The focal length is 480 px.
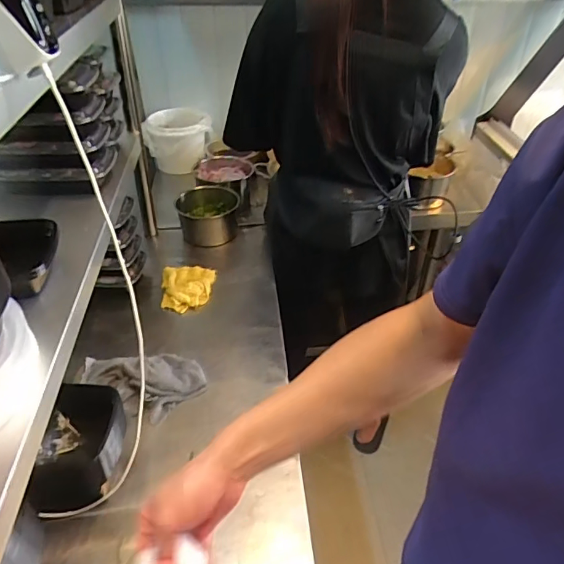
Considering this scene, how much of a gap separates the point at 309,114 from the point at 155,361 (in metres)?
0.583

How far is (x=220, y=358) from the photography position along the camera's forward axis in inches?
37.49

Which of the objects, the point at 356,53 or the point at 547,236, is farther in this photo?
the point at 356,53

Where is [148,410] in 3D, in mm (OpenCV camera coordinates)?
(-230, 223, 830)

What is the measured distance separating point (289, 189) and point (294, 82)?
0.652 feet

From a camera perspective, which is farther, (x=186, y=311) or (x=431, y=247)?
(x=431, y=247)

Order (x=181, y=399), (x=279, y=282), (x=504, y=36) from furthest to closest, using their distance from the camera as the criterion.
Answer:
(x=504, y=36) → (x=279, y=282) → (x=181, y=399)

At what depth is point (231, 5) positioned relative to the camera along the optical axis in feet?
3.156

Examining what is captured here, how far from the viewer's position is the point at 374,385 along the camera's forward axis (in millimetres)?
458

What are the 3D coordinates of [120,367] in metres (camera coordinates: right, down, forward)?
(-0.303, 0.160, 0.900)

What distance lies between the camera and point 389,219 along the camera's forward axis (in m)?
1.045

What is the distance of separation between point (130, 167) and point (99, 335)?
369 millimetres

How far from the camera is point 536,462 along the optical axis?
27.8 cm

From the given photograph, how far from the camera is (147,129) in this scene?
1325 mm

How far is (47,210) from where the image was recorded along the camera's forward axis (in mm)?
845

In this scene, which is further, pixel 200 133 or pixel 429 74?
pixel 200 133

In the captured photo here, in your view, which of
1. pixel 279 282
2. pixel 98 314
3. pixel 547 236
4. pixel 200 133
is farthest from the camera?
pixel 200 133

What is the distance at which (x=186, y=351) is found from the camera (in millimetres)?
938

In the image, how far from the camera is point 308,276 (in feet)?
3.719

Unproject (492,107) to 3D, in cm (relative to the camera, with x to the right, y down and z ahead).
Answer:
(62.9, -52.2, 143.7)

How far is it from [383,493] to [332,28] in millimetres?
1174

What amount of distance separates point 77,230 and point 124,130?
240 mm

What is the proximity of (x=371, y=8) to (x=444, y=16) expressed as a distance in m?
0.130
